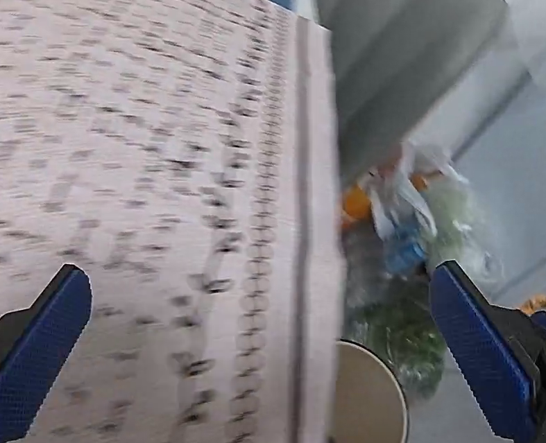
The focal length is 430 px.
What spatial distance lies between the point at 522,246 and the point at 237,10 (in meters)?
0.895

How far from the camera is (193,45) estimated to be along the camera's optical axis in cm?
34.9

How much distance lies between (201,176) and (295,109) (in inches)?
5.28

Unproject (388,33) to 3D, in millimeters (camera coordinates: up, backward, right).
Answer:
(366, -768, 234)

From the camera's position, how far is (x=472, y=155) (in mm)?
1181

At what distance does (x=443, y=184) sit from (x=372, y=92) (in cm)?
39.7

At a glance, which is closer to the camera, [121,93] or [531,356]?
[531,356]

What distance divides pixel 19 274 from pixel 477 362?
0.188 m

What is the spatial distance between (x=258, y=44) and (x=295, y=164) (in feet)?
0.526

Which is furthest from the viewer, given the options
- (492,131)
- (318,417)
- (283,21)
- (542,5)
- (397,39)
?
(492,131)

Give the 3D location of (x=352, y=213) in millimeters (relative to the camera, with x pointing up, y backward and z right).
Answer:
(19, -1185, 221)

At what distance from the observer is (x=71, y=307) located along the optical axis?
102 millimetres

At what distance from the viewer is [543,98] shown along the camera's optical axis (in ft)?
3.091

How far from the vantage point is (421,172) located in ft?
3.702

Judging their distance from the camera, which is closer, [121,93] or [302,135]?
[121,93]

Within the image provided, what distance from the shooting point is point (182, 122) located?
0.945 feet

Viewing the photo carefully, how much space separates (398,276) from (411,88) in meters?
0.551

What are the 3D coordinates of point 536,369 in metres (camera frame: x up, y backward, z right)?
(-0.032, -0.070, 0.052)

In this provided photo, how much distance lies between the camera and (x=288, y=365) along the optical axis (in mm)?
222

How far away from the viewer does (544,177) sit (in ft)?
2.985

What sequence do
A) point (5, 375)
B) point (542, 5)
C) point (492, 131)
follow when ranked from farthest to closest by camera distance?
1. point (492, 131)
2. point (542, 5)
3. point (5, 375)

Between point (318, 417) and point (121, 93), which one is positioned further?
point (121, 93)

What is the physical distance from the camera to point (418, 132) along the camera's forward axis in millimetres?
1213
